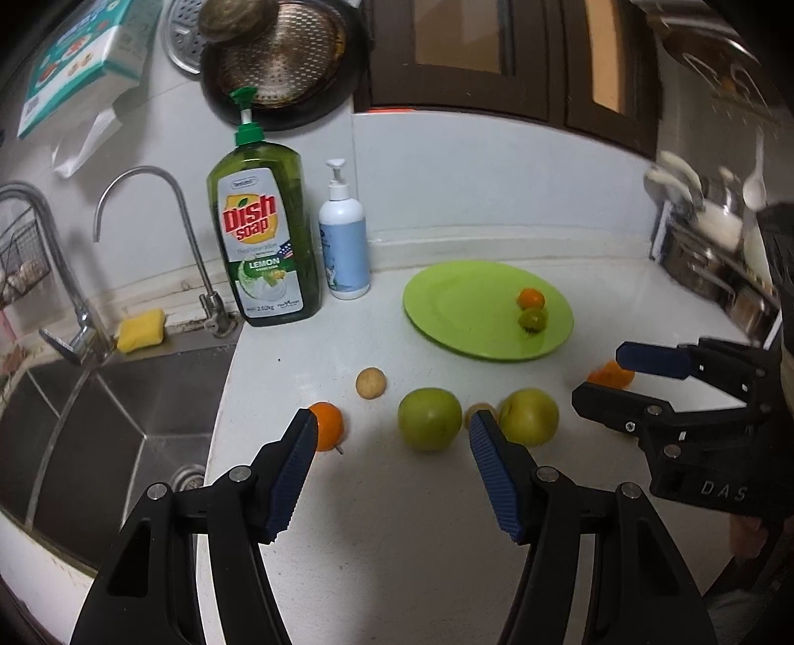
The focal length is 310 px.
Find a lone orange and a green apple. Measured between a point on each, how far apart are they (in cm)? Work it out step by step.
Lone orange: pixel (328, 425), depth ≈ 22.0 cm
Green apple: pixel (430, 419), depth ≈ 21.2 cm
Gap across the image ≈ 7.6 cm
Depth gap = 22.0 - 21.2 = 0.8 cm
Total distance = √(gap across the image² + depth gap²) = √(7.6² + 0.8²) = 7.6 cm
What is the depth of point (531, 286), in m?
0.408
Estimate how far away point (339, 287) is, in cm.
39.9
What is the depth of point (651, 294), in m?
0.429
